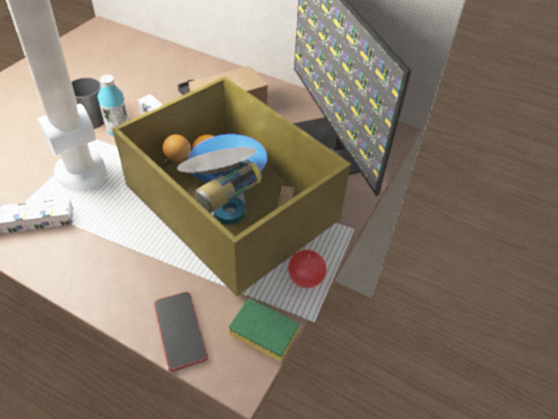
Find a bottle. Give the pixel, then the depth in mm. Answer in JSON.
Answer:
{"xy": [112, 104], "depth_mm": 1230}

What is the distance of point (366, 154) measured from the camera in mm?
1089

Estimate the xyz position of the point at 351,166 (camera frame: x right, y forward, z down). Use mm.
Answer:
(178, 1248, -104)

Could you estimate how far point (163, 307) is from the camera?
0.97 m

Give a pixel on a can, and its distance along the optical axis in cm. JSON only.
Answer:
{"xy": [228, 186], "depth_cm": 100.3}

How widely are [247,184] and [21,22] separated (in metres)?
0.49

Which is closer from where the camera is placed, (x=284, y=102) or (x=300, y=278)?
(x=300, y=278)

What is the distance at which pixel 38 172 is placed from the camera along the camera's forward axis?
1.21m

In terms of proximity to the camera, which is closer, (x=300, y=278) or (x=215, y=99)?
(x=300, y=278)

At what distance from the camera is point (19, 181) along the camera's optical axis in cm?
118.9

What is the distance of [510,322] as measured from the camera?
1.95 m

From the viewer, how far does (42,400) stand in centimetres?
169.5

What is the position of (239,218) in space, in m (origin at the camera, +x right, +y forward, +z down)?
(-0.085, 1.109, 0.020)

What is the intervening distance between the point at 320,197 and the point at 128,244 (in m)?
0.41

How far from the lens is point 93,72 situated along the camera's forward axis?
1.49 meters

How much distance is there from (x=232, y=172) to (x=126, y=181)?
0.974 feet

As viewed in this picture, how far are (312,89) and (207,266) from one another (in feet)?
1.80

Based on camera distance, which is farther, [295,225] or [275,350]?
[295,225]

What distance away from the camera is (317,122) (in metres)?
1.36
